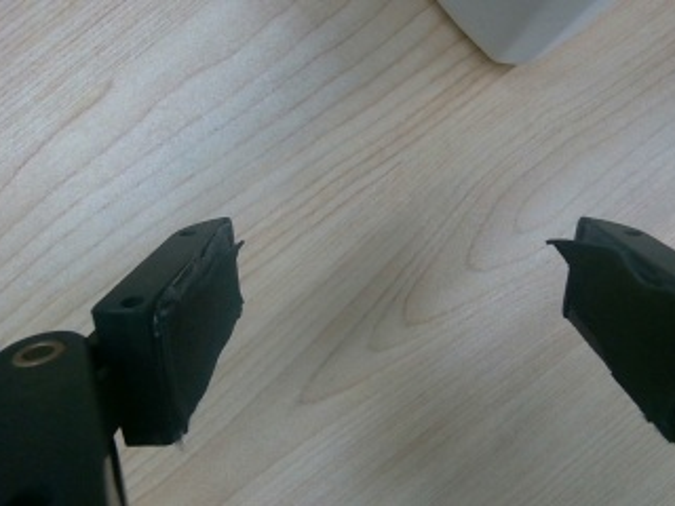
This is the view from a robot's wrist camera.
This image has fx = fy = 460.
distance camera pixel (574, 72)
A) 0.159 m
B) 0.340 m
A)
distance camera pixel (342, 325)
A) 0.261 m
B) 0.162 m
B)
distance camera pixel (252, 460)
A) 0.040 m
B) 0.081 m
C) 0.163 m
C)
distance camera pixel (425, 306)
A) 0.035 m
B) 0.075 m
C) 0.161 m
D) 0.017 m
C)
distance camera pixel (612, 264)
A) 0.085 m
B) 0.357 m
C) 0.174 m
A)
